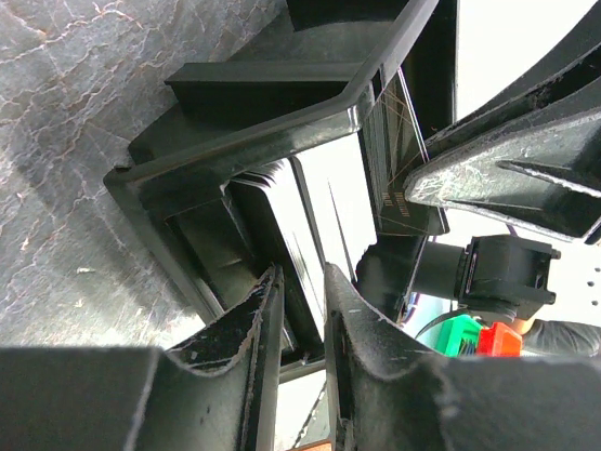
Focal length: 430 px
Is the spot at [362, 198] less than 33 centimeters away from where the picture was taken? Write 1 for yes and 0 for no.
1
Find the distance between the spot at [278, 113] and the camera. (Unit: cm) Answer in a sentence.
In camera coordinates, the spot at [278, 113] has a depth of 13.1 centimeters.
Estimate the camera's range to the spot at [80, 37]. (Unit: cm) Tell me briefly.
The depth at the spot at [80, 37] is 12.2 centimeters.
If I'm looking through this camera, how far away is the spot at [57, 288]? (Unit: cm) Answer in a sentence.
Judging by eye, the spot at [57, 288] is 12.9 centimeters from the camera.
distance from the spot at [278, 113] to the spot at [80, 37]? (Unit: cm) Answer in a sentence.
The spot at [278, 113] and the spot at [80, 37] are 6.1 centimeters apart.
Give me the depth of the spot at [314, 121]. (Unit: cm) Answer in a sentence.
Measured from the camera, the spot at [314, 121] is 10.7 centimeters away.
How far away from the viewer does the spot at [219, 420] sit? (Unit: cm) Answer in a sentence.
The camera sees the spot at [219, 420] at a depth of 5.4 centimeters.
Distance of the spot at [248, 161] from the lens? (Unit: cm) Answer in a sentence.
The estimated depth of the spot at [248, 161] from the camera is 11.4 centimeters.
